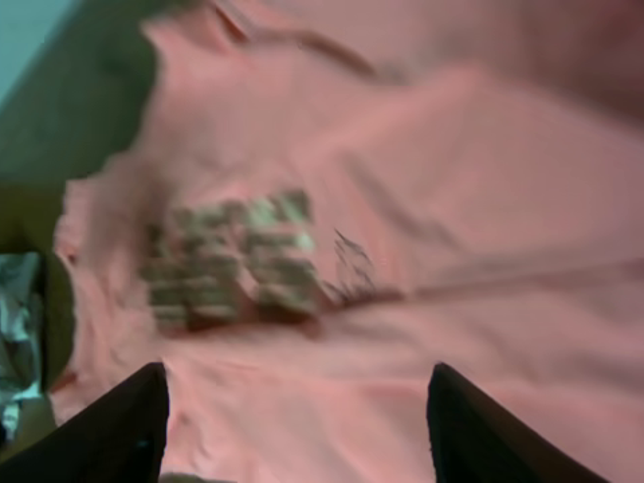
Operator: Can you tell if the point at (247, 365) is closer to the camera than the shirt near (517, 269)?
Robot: No
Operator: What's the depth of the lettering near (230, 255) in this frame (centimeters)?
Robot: Roughly 32.0 cm
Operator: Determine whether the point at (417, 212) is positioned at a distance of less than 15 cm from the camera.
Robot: No
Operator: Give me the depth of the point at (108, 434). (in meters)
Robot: Roughly 0.065 m
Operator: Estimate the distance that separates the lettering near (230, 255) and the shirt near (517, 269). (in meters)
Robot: Roughly 0.196 m
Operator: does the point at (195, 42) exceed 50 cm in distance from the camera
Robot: No
